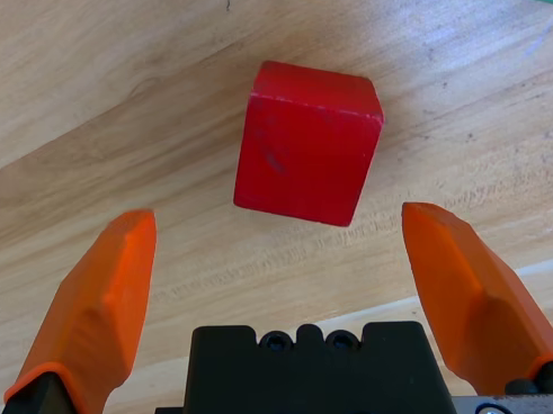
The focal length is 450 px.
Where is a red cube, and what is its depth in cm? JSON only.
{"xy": [309, 144], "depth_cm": 13.3}
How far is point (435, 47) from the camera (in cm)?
15.2
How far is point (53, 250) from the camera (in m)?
0.226
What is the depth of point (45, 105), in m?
0.184
